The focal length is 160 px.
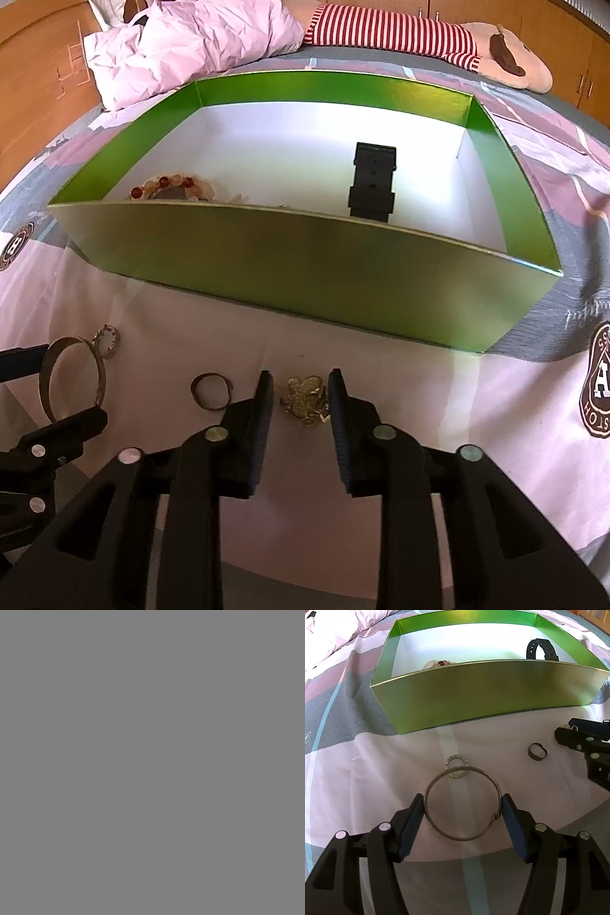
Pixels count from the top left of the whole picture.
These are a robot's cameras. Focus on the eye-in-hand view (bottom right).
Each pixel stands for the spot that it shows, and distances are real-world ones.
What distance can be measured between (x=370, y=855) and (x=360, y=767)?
0.394 feet

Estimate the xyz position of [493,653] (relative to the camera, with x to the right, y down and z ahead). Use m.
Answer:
(0.060, -0.183, 0.218)

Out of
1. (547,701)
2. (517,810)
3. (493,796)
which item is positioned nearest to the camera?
(517,810)

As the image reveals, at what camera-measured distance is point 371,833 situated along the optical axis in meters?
0.070

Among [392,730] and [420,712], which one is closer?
[420,712]

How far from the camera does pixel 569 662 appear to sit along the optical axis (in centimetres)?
17.2

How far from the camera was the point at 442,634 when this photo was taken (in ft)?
0.715

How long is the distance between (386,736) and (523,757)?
146mm

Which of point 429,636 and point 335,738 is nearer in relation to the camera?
point 335,738

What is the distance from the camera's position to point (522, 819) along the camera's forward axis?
8.2 cm

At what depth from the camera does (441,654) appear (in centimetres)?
22.2

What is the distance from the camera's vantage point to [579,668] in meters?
0.106

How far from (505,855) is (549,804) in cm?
6.1

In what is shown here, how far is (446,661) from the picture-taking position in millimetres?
156

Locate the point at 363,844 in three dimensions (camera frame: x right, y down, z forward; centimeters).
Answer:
(-5.1, 4.5, 6.7)

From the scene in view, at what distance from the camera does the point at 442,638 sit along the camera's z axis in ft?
0.742

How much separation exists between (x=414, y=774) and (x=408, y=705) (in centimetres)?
6.3
